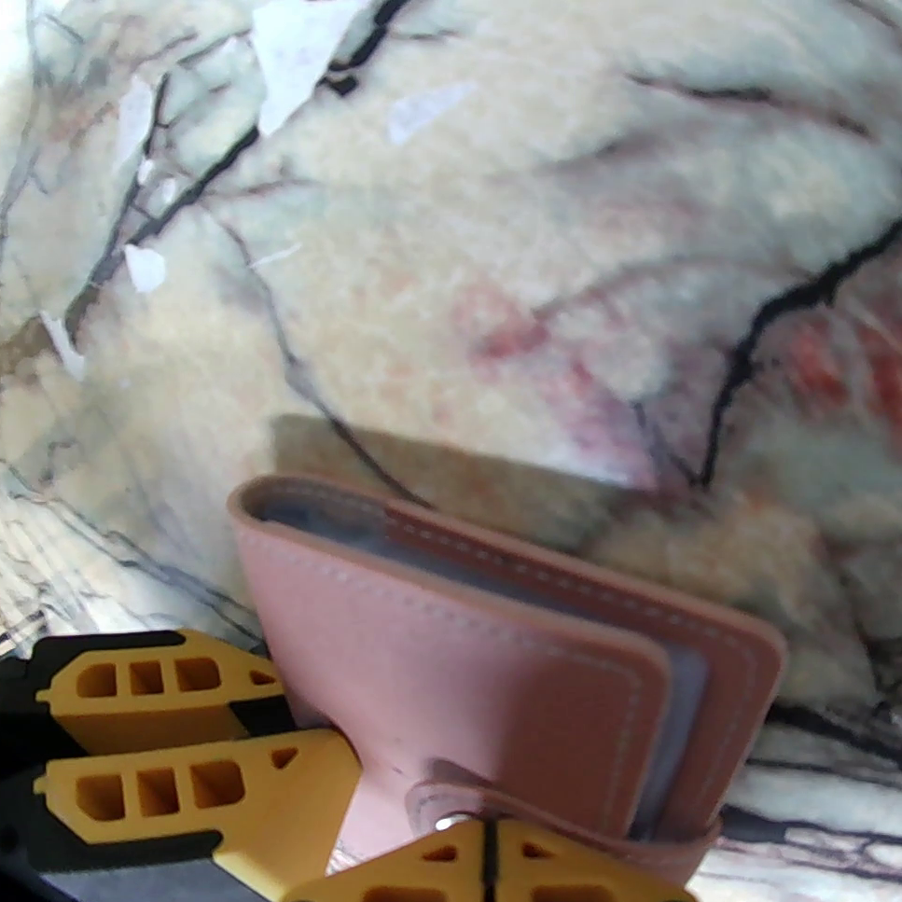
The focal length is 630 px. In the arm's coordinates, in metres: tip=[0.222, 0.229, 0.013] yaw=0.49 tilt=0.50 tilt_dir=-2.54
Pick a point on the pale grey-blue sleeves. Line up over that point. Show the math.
Pale grey-blue sleeves: at (688, 676)
Going straight down, the gripper lands at: (508, 793)
Gap right in the image ≈ 0.020 m
Gap up in the image ≈ 0.031 m
Image right, in the arm's axes = (cos(yaw), sin(yaw)) = (cos(0.49), sin(0.49)) = (0.882, 0.471)
Image up, in the arm's axes = (-sin(yaw), cos(yaw)) = (-0.471, 0.882)
Move = gap right × image right + gap up × image up = 0.020 × (0.882, 0.471) + 0.031 × (-0.471, 0.882) = (0.003, 0.037) m
Goal = tip + move = (0.222, 0.229) + (0.003, 0.037) = (0.225, 0.266) m
Length of the move = √(0.003² + 0.037²) = 0.037 m
Lined up to begin with (within 0.02 m)? 0.037 ≥ 0.02, so no
